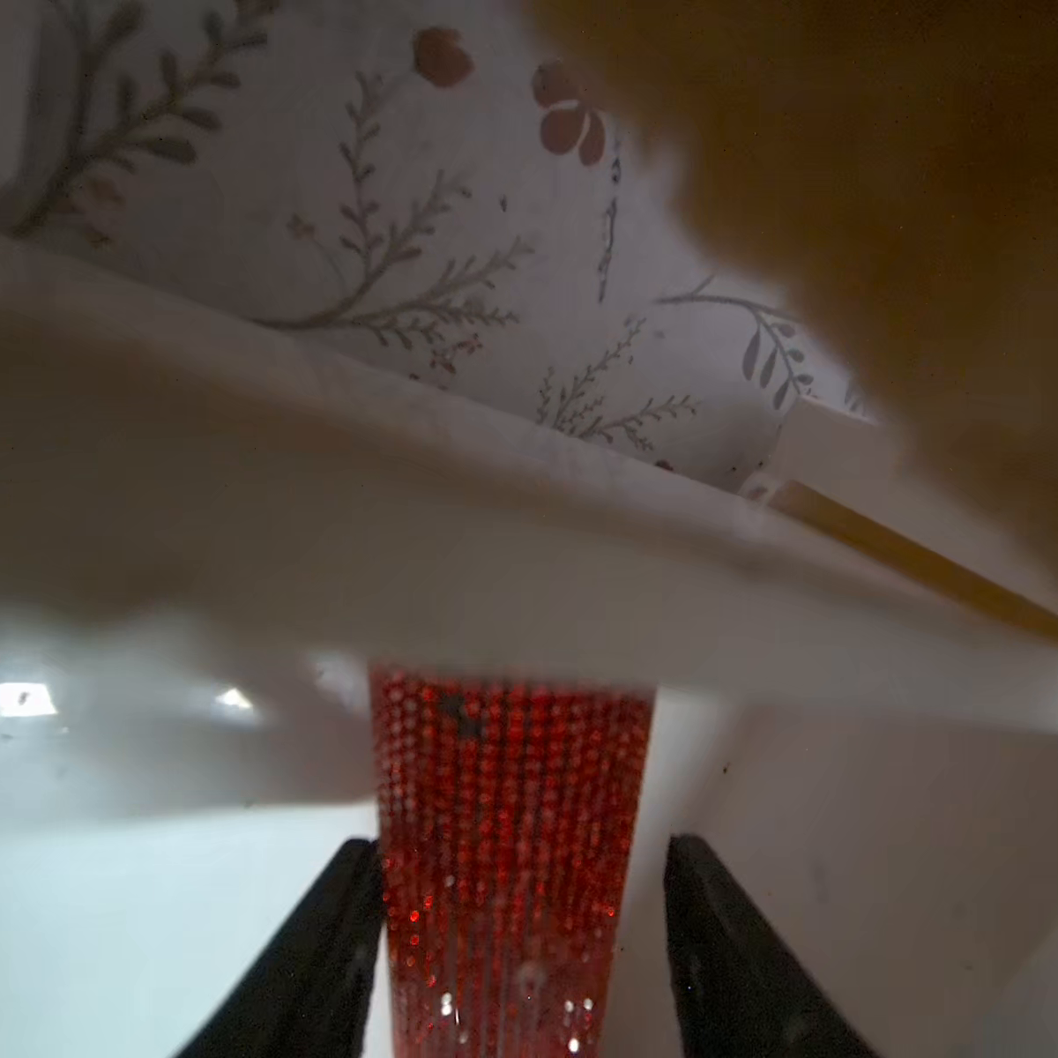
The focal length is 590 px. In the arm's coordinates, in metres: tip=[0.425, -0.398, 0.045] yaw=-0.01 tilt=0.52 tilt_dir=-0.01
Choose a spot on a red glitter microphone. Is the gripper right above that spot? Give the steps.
Red glitter microphone: pixel (510, 825)
Where the gripper would land: (451, 710)
Offset right in the image ≈ -0.009 m (as if seen from straight overhead; perspective puts the point's pixel right of the landing spot)
Offset up in the image ≈ 0.022 m (as if seen from straight overhead; perspective puts the point's pixel below the landing spot)
Image right, in the arm's axes = (cos(yaw), sin(yaw)) = (cos(-0.01), sin(-0.01)) = (1.000, -0.010)
Image up, in the arm's axes = (-sin(yaw), cos(yaw)) = (0.010, 1.000)
Move = offset right · image right + offset up · image up = -0.009 · (1.000, -0.010) + 0.022 · (0.010, 1.000) = (-0.009, 0.022) m
Goal = tip + move = (0.425, -0.398) + (-0.009, 0.022) = (0.416, -0.376) m
Distance to move = √((-0.009)² + 0.022²) = 0.024 m
Lined up (within 0.02 m)? 0.024 ≥ 0.02, so no
